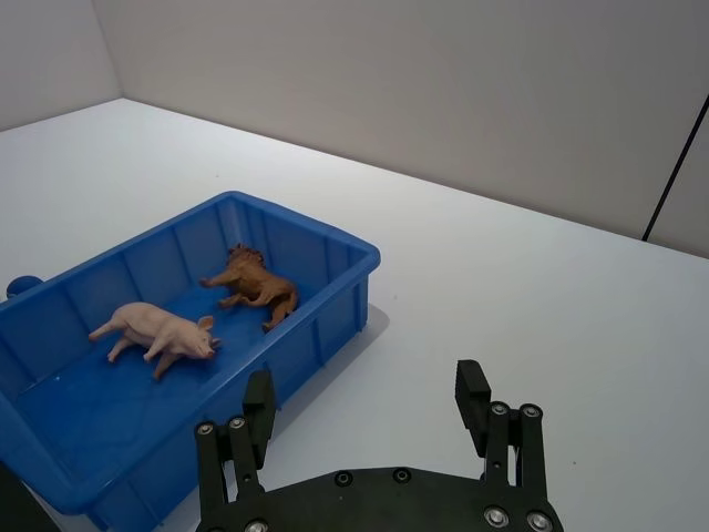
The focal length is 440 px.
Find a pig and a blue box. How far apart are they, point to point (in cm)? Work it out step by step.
Pig: pixel (149, 326), depth ≈ 33.1 cm
Blue box: pixel (96, 437), depth ≈ 29.0 cm
Difference in the image plane ≈ 7.1 cm
Depth difference = 33.1 - 29.0 = 4.1 cm
Total distance = sqrt(difference in the image plane^2 + depth difference^2) = sqrt(7.1^2 + 4.1^2) = 8.2 cm
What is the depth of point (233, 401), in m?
0.25
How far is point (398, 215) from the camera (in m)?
0.51
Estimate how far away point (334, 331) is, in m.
0.33
